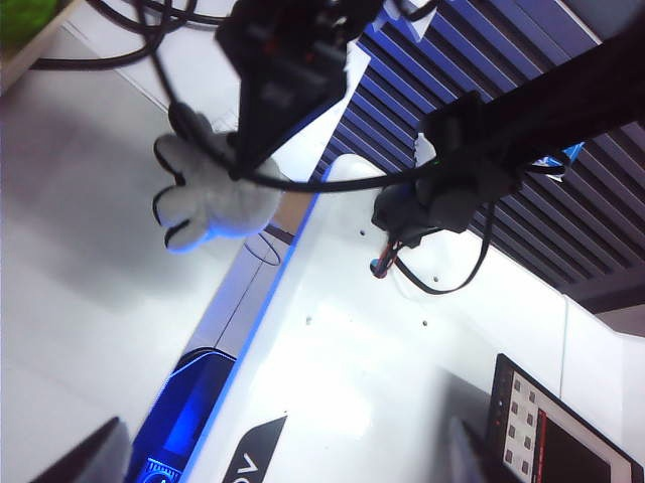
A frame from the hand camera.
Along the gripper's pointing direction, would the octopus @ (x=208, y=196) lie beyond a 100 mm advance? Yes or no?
Yes

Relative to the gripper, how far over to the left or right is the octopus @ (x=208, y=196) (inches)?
2.4 in left

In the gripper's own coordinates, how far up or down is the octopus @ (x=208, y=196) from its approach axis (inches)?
0.9 in down

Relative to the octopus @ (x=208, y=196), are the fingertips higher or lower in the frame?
Lower

